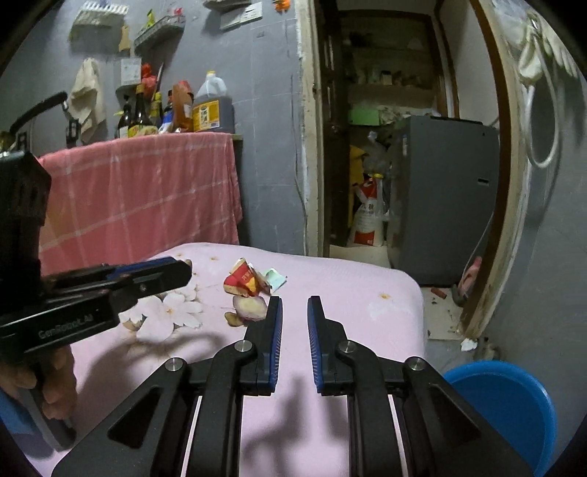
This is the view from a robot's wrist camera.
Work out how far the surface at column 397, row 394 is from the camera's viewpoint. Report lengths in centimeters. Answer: roughly 6 cm
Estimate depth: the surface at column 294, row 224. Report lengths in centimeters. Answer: roughly 75 cm
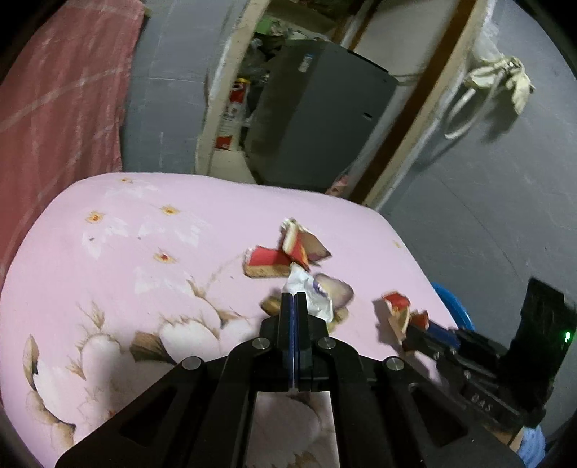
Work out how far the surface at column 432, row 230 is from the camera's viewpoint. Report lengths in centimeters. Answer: roughly 77 cm
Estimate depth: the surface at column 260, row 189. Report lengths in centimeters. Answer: roughly 26 cm
